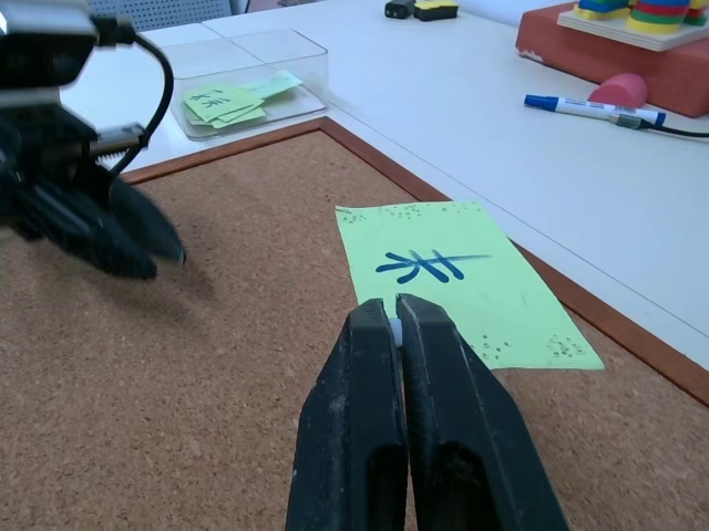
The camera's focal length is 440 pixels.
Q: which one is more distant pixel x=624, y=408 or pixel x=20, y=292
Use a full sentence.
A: Of pixel x=624, y=408 and pixel x=20, y=292, the one with the larger depth is pixel x=20, y=292.
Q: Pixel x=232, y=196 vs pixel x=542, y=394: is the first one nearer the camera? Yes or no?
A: no
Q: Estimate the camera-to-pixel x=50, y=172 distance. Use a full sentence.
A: Pixel x=50, y=172 appears at a camera distance of 20.1 cm.
